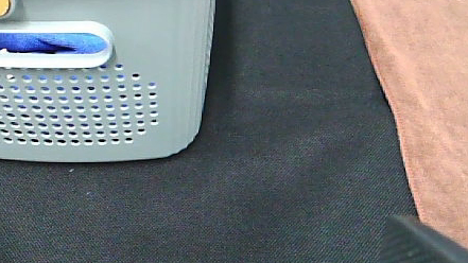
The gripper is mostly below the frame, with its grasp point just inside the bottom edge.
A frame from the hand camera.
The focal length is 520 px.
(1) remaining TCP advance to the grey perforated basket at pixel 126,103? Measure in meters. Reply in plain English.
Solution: The forward distance from the fingertips along the approach axis to the grey perforated basket at pixel 126,103 is 0.244 m.
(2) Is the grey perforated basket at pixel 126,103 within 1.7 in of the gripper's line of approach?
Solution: no
